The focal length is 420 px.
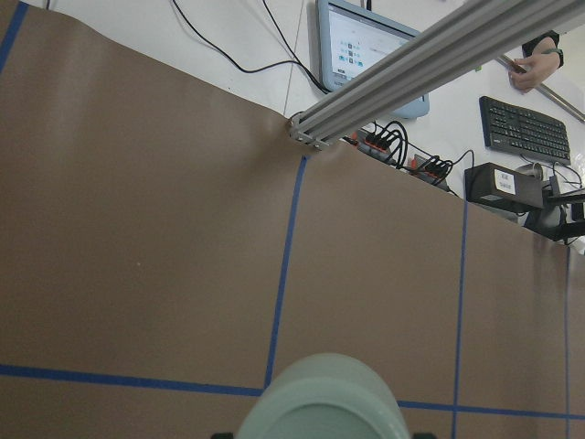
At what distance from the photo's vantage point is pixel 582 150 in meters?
1.438

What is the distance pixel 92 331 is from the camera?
467 mm

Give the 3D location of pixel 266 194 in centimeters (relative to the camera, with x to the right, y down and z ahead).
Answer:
(-3.8, -3.9, 61.5)

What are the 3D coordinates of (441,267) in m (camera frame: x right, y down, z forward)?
(0.278, 0.086, 0.793)

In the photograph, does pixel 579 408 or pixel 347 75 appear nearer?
pixel 347 75

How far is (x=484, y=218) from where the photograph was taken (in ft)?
2.931

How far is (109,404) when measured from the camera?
464 mm

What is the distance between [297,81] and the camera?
2.688 feet

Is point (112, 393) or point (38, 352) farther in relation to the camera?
point (112, 393)

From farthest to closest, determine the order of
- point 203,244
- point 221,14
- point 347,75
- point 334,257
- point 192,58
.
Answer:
point 347,75
point 221,14
point 192,58
point 334,257
point 203,244

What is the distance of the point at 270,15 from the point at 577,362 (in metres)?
1.046

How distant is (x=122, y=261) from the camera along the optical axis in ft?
1.627

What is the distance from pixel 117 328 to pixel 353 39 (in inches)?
28.20

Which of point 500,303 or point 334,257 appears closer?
point 334,257

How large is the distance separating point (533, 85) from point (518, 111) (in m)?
0.120

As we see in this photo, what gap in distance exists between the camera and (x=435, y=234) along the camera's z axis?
31.51 inches

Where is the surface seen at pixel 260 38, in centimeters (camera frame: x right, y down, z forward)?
(-5.9, -34.0, 79.0)

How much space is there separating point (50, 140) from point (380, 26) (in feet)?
2.403

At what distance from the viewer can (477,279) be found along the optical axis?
847mm

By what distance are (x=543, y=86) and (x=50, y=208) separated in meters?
1.451

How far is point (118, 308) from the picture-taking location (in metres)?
0.485

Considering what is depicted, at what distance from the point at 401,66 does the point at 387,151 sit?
0.418 metres

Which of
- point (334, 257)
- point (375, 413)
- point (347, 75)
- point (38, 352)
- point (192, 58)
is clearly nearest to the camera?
point (375, 413)
